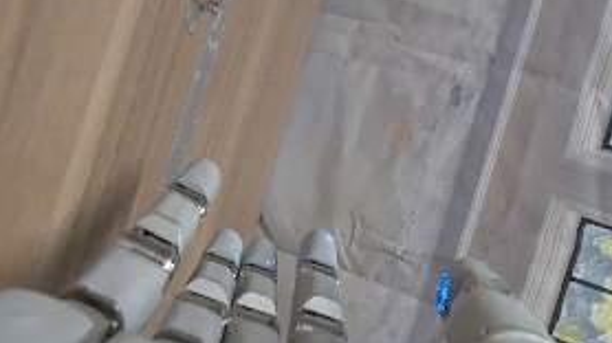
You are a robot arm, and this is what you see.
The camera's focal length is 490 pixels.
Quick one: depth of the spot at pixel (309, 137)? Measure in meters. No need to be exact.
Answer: 0.51 meters
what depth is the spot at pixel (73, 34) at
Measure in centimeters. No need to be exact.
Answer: 15 centimeters
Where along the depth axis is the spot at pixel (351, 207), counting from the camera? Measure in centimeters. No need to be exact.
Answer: 49 centimeters
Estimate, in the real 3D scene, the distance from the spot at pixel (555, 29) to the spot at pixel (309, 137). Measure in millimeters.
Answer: 256 millimeters
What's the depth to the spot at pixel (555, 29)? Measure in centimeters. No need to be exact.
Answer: 51 centimeters
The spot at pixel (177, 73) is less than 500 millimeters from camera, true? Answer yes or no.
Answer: Yes
